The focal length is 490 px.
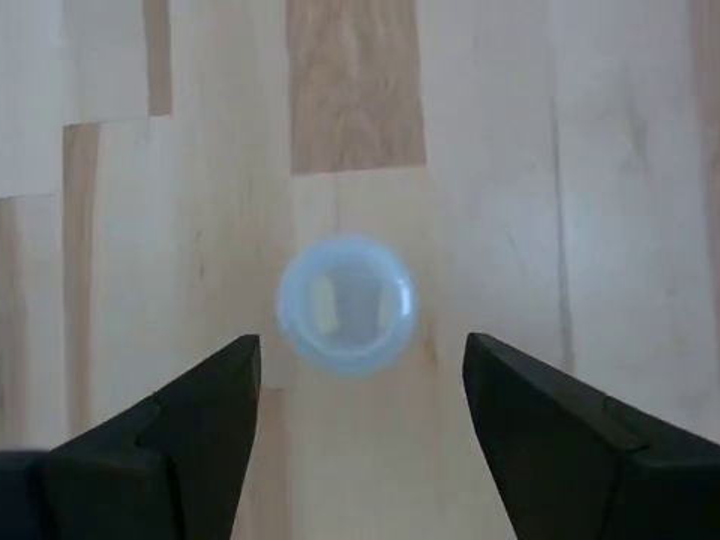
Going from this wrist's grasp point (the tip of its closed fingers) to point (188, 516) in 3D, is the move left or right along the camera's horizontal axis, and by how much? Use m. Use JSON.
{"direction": "left", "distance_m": 0.025}

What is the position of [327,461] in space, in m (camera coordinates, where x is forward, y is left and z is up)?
(0.165, 0.011, -0.065)

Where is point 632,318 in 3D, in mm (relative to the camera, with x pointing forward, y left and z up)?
(163, -88, -16)

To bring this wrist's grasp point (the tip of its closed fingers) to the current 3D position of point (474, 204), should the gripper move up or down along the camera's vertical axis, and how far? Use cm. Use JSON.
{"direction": "up", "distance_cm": 4.1}

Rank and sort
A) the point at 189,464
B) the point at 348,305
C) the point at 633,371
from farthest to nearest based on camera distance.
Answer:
the point at 633,371 > the point at 348,305 > the point at 189,464

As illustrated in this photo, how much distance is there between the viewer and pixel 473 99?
6.69 inches

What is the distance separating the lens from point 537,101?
16.9 cm

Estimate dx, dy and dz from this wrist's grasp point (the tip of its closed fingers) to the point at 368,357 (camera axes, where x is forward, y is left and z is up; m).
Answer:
(-0.003, 0.000, 0.000)

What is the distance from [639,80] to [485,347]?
0.12 metres

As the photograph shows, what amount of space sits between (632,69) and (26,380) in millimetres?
240

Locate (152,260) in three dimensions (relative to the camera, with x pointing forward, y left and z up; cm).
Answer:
(17.1, 7.6, 0.4)

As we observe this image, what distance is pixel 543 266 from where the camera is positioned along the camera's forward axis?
166 mm

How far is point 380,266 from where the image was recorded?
10.7cm

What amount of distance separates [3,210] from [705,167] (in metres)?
0.25

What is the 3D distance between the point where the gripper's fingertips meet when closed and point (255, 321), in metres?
0.07

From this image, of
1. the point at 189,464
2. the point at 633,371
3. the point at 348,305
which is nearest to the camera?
the point at 189,464

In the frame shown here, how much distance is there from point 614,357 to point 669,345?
0.69 inches

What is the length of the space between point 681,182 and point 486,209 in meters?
0.06

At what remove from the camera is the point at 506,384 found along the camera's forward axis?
0.09 meters

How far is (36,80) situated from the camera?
6.98 inches

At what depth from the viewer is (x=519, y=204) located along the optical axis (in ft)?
0.55

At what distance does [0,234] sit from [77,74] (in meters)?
0.07

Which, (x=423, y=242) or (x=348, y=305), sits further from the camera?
(x=423, y=242)

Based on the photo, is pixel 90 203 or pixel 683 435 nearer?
pixel 683 435

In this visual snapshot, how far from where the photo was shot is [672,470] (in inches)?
2.12

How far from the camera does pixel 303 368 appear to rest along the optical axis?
16.7cm

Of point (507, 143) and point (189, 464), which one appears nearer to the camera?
point (189, 464)
